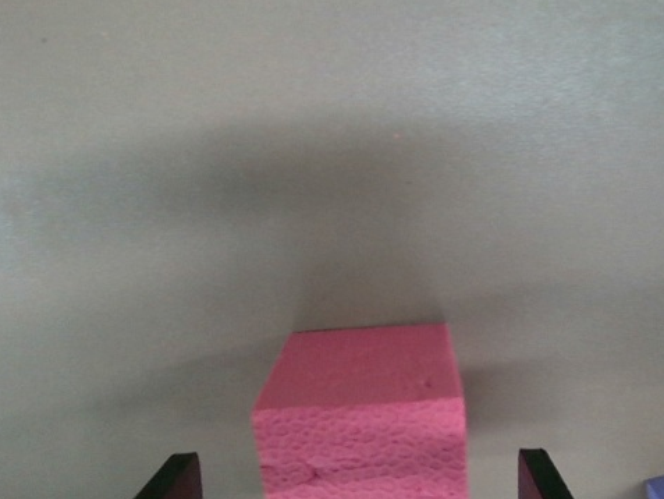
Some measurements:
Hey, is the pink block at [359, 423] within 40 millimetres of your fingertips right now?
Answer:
Yes.
